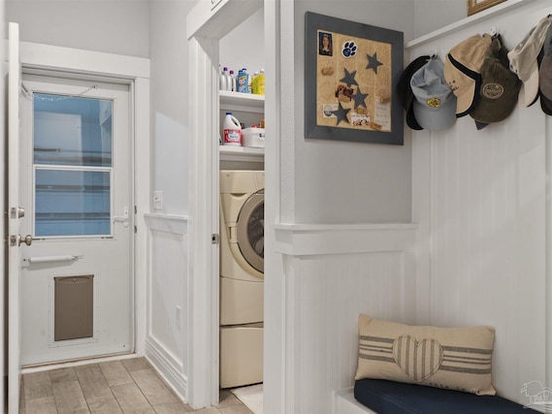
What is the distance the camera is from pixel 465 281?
1808mm

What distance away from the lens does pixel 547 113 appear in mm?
1455

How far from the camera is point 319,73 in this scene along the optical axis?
1.80m

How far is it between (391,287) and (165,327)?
1734mm

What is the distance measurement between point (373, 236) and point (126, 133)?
2318 millimetres

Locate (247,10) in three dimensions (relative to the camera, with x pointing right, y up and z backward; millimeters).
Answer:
(-135, 947, -2259)

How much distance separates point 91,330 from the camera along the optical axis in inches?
134

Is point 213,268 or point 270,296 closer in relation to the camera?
point 270,296

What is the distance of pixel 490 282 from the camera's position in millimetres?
1699

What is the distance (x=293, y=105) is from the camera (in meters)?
1.77

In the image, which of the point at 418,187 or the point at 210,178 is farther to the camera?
the point at 210,178

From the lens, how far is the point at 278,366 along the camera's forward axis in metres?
1.80

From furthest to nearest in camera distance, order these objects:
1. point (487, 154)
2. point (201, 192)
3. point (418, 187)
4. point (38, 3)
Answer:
point (38, 3)
point (201, 192)
point (418, 187)
point (487, 154)

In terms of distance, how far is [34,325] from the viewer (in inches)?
127

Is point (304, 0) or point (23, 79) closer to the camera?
point (304, 0)

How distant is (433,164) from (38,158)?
2.63 metres

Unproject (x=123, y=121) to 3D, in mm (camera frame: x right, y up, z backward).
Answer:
(-1147, 643, -3517)

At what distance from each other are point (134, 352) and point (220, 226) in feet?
4.63

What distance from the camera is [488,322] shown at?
5.59ft

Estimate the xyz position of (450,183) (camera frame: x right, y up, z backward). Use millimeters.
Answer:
(685, 91, -1864)

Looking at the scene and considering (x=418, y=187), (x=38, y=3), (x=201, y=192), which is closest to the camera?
(x=418, y=187)

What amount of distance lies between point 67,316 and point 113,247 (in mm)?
576

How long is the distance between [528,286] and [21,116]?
124 inches
